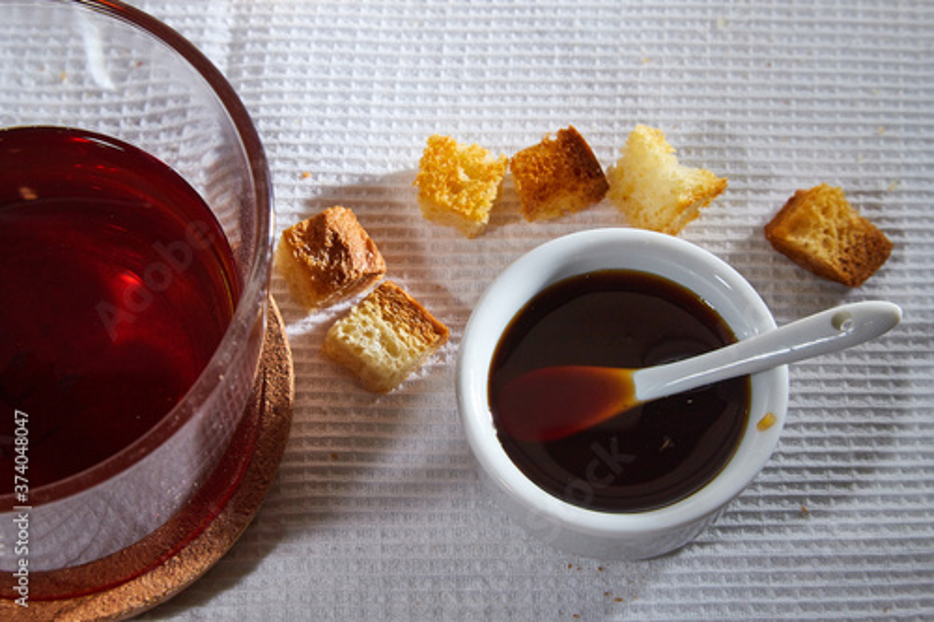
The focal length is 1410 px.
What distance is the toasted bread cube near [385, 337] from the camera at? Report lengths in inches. 13 inches
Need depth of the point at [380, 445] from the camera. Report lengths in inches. 13 inches
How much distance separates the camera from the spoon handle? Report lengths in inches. 12 inches
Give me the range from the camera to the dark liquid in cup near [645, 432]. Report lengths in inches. 12 inches
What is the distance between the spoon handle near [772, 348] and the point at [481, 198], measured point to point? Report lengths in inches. 3 inches
